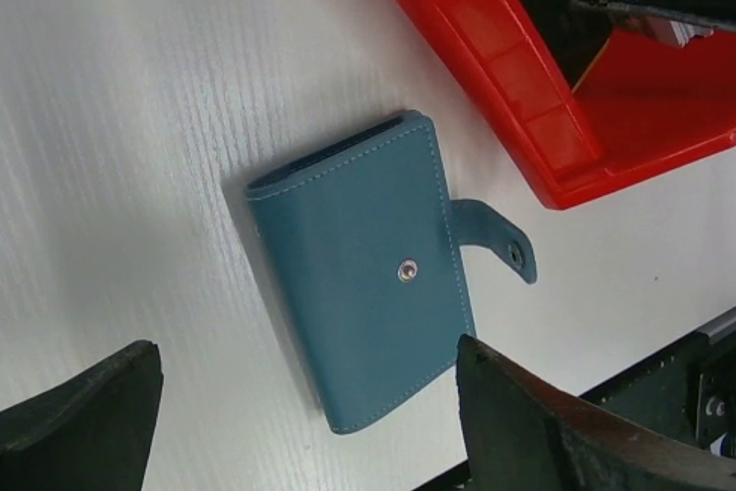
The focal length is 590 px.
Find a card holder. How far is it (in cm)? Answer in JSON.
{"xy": [362, 231], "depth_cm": 20.7}
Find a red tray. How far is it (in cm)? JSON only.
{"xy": [657, 105], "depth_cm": 22.0}
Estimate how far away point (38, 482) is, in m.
0.08
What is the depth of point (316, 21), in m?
0.20
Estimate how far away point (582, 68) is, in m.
0.24
